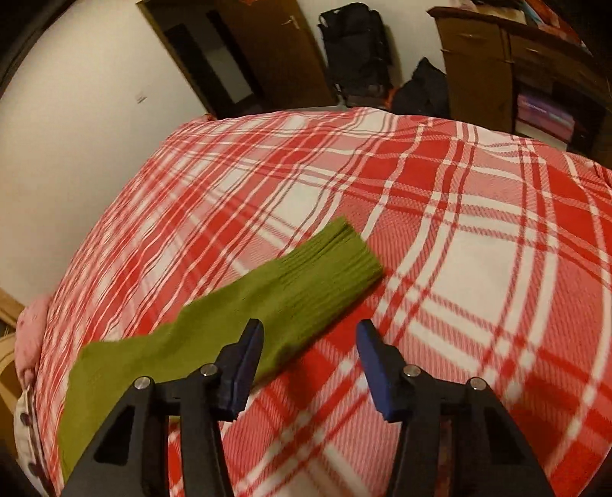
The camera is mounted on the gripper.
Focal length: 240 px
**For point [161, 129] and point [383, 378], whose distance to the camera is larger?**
point [161, 129]

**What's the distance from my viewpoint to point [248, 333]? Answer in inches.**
4.0 inches

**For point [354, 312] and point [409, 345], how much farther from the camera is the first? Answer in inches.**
0.9 inches

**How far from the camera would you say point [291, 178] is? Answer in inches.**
9.7 inches

